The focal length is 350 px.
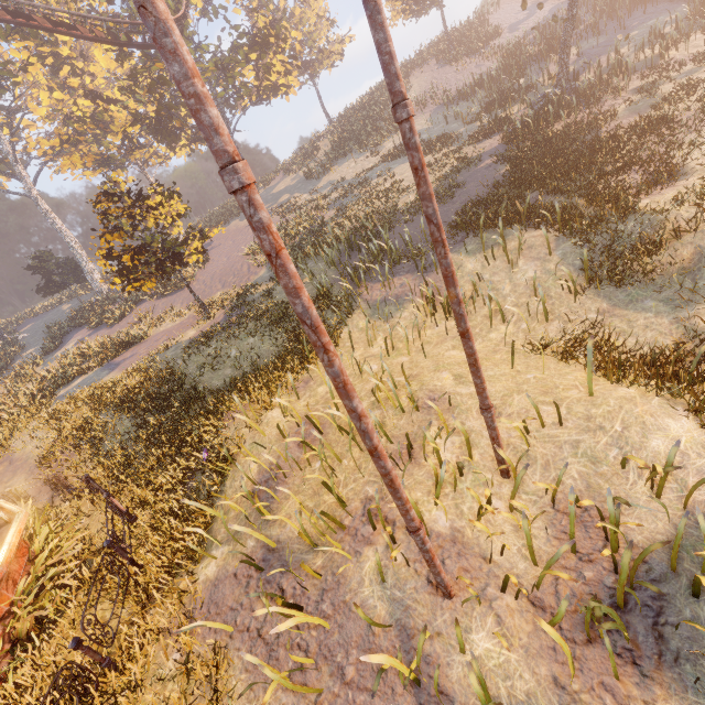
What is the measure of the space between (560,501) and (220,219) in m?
42.3

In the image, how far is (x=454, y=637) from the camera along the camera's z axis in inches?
176

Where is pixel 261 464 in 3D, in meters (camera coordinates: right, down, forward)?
(-1.94, 2.38, 7.51)

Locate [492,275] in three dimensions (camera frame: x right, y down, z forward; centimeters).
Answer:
(454, -247, 1138)

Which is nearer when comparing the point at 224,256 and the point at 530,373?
the point at 530,373

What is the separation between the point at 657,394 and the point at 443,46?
153ft

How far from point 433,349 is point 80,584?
1044 centimetres

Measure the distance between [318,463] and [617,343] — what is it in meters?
7.25

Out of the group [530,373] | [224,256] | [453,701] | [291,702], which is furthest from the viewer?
[224,256]

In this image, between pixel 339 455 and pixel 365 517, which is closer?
pixel 365 517

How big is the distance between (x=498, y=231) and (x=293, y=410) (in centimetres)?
942

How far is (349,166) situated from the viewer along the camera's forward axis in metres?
30.8

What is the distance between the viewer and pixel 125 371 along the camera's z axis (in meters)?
17.0

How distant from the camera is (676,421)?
17.6 ft

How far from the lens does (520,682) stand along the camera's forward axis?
402 cm

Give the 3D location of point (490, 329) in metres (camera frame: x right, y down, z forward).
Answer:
(3.96, -0.65, 10.11)

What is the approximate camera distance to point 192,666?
18.5 ft

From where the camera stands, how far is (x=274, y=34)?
25.4 m

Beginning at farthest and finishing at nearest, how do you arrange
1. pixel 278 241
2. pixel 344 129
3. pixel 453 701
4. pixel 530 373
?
pixel 344 129, pixel 530 373, pixel 453 701, pixel 278 241

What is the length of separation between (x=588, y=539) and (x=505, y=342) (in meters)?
5.17

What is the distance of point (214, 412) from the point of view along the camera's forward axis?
11031mm

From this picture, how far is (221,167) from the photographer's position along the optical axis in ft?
7.48

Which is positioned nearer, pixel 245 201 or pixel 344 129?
pixel 245 201
